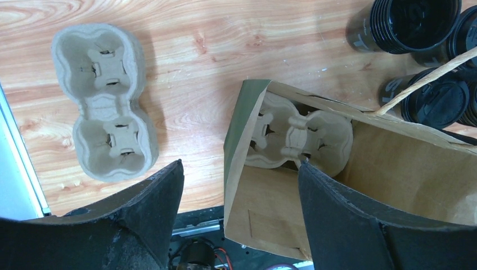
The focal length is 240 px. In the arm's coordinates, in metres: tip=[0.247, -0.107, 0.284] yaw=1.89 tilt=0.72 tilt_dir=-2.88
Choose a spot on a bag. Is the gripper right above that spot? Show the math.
Bag: pixel (411, 168)
Spot straight below the gripper: (231, 119)
Offset right in the picture ≈ 0.193 m
Offset up in the picture ≈ -0.032 m
Picture right, in the arm's axes = (cos(yaw), sin(yaw)) = (cos(1.89), sin(1.89)) = (-0.314, 0.949)
Picture up, in the arm's axes = (-sin(yaw), cos(yaw)) = (-0.949, -0.314)
Move = offset right × picture right + offset up × picture up = 0.193 × (-0.314, 0.949) + (-0.032) × (-0.949, -0.314) = (-0.030, 0.193) m
New position = tip + move = (0.247, -0.107) + (-0.030, 0.193) = (0.217, 0.086) m
Length of the move = √((-0.030)² + 0.193²) = 0.195 m
Lined up (within 0.02 m)? 0.195 ≥ 0.02, so no
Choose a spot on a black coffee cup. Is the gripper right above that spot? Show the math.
Black coffee cup: pixel (398, 26)
Spot straight below the gripper: (231, 119)
Offset right in the picture ≈ 0.241 m
Offset up in the picture ≈ 0.146 m
Picture right, in the arm's axes = (cos(yaw), sin(yaw)) = (cos(1.89), sin(1.89)) = (-0.314, 0.949)
Picture up, in the arm's axes = (-sin(yaw), cos(yaw)) = (-0.949, -0.314)
Move = offset right × picture right + offset up × picture up = 0.241 × (-0.314, 0.949) + 0.146 × (-0.949, -0.314) = (-0.214, 0.183) m
New position = tip + move = (0.247, -0.107) + (-0.214, 0.183) = (0.033, 0.076) m
Length of the move = √((-0.214)² + 0.183²) = 0.282 m
Lined up (within 0.02 m)? 0.282 ≥ 0.02, so no
